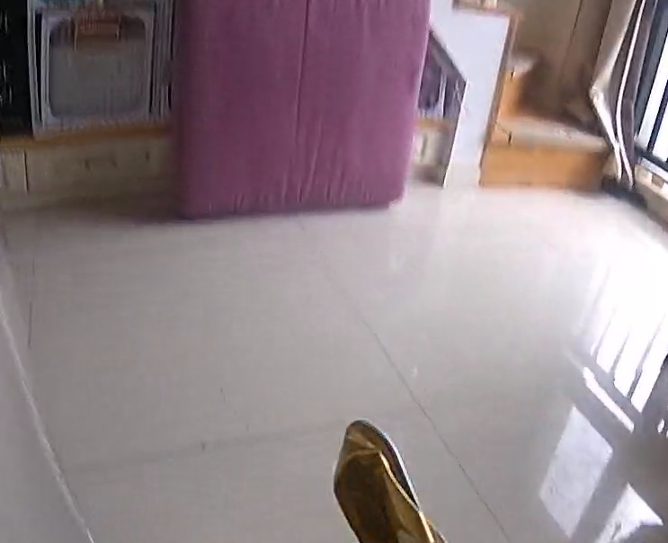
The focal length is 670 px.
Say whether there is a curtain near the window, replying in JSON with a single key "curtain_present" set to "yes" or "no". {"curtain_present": "yes"}
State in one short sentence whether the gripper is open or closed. The gripper looks closed.
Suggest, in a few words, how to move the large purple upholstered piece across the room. Grip both sides and keep it upright.
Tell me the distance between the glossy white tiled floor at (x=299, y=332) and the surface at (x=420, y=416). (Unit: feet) It's about 1.2 feet.
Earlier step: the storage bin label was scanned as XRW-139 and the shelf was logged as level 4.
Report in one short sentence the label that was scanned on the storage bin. The storage bin label was scanned as XRW-139.
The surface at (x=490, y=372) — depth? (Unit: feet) That's 4.9 feet.
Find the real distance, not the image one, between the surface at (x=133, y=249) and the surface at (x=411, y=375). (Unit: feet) I'd say 2.9 feet.
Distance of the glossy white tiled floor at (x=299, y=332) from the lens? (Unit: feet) 5.1 feet or so.
